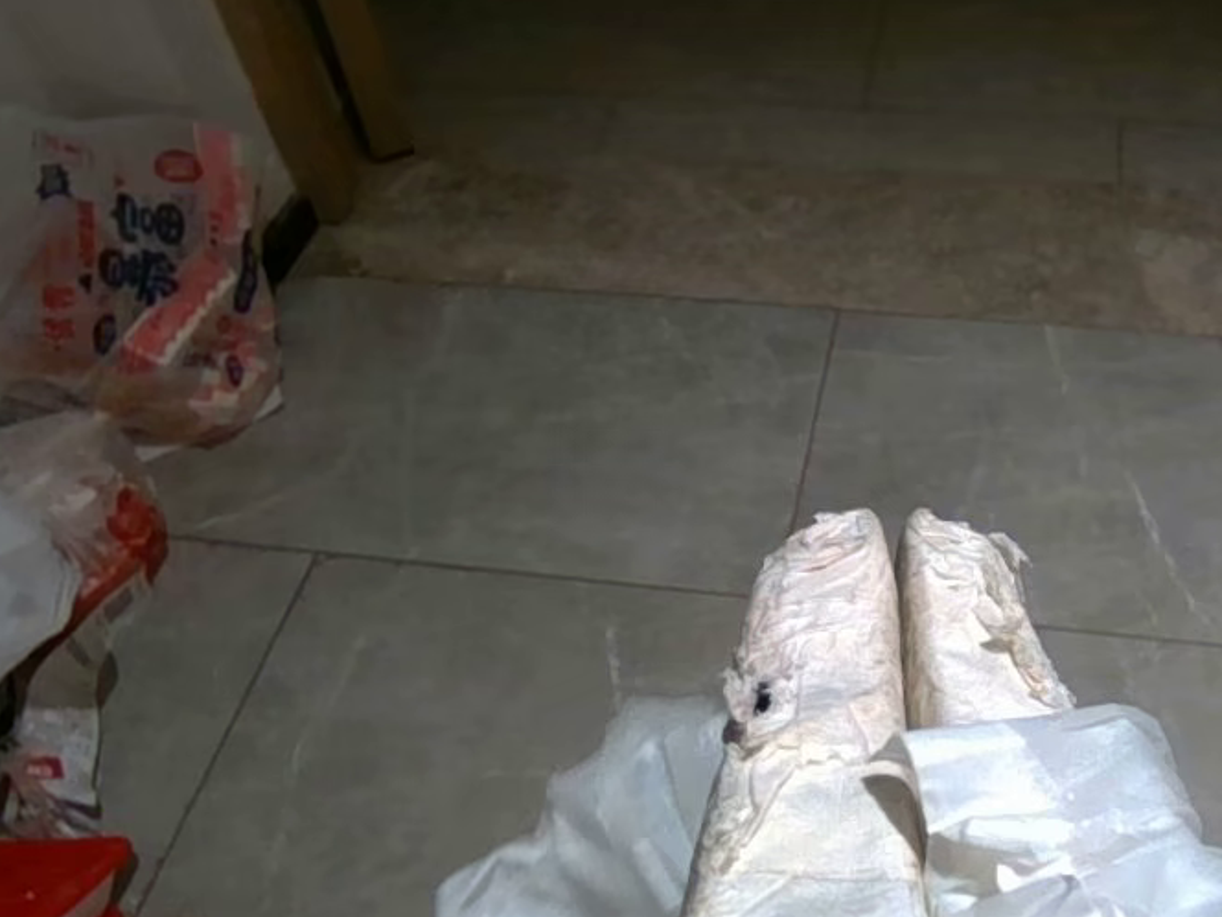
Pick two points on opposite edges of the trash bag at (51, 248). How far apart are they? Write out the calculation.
Actual size: about 24.4 cm
Edge pixels: (51, 118), (51, 409)
Size in the image = 409 - 118 = 291 px
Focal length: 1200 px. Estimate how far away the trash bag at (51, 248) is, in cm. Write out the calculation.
Depth = focal length * actual size / size in the image = 1200 * 24.4 / 291 = 100.6 cm
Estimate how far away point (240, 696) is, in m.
0.940
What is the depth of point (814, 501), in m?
1.046
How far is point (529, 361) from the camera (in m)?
1.154
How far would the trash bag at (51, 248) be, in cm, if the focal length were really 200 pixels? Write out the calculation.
Depth = focal length * actual size / size in the image = 200 * 24.4 / 291 = 16.8 cm
